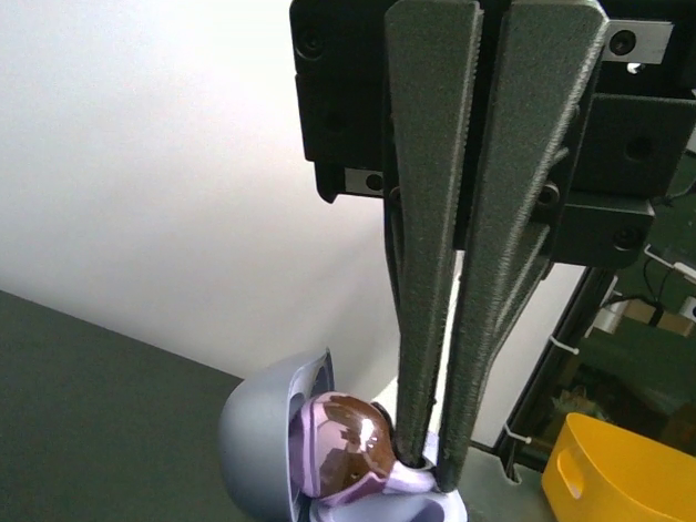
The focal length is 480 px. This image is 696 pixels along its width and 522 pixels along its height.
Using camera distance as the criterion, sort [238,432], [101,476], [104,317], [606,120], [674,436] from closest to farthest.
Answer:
1. [238,432]
2. [606,120]
3. [101,476]
4. [104,317]
5. [674,436]

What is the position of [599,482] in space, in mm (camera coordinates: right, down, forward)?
(301, 266, 552)

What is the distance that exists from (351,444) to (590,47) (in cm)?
8.5

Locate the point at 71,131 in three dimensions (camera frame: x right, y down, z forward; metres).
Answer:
(-0.370, -0.174, 0.675)

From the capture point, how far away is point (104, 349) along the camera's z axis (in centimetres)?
64.3

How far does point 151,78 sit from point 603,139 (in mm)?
658

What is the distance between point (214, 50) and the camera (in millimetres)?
641

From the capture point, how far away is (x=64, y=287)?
72.1 cm

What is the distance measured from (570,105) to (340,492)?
0.080 meters

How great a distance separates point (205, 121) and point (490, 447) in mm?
642

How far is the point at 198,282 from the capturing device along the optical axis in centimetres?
70.8

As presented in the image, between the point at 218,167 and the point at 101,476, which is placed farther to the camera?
the point at 218,167

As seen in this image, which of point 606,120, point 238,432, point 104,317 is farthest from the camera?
point 104,317

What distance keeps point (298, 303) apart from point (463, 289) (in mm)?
632

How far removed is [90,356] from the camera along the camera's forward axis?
0.622 m

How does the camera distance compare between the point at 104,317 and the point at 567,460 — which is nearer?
the point at 567,460

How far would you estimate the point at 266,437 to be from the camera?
0.261ft

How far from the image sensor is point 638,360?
8.385 feet

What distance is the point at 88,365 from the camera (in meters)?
0.602

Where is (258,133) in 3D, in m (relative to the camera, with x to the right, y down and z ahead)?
(-0.119, -0.171, 0.660)

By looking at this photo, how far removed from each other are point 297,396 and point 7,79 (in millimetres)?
772

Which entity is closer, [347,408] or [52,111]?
[347,408]

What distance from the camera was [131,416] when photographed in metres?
0.545
